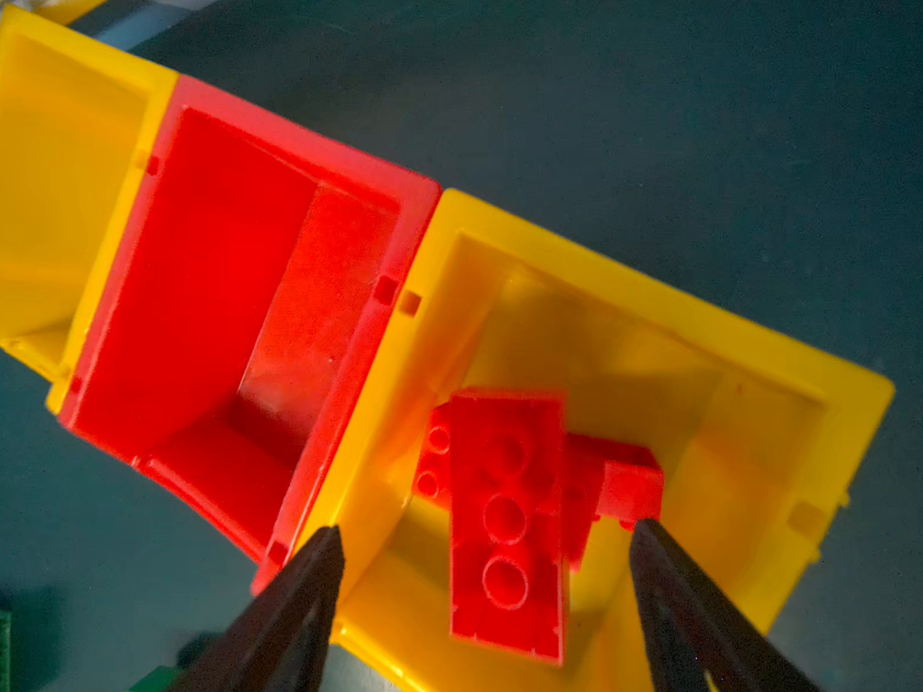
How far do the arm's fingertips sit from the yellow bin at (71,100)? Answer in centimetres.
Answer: About 28.0 cm
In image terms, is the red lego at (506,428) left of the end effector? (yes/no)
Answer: No
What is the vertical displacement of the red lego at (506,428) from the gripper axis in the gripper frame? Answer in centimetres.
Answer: Up: 1.4 cm
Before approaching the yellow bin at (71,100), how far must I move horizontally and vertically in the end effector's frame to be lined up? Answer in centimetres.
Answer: Left: 20.2 cm / up: 9.5 cm
